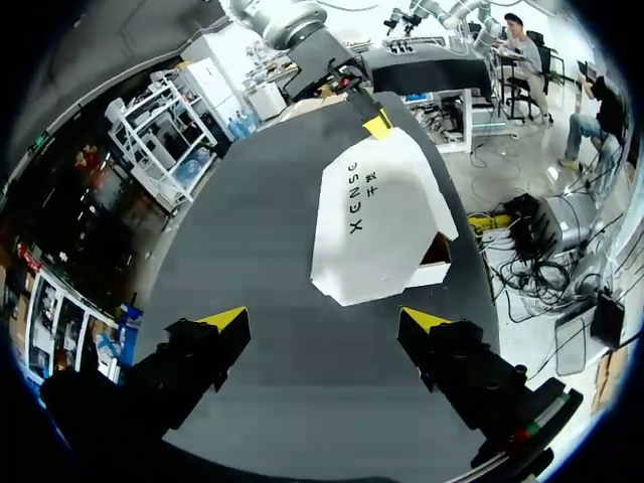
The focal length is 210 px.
Input: What's the distance to the box near (377, 215) from the camera position in centimeters? Round it. Spell it out.
Output: Twenty centimetres
Input: What's the distance to the surface at (476, 283) from the camera position in centimeters? Round it. Spell it out.
Output: Nineteen centimetres
Input: What's the distance to the surface at (368, 401) from the camera position in centimeters? Round it. Spell it out.
Output: Sixteen centimetres
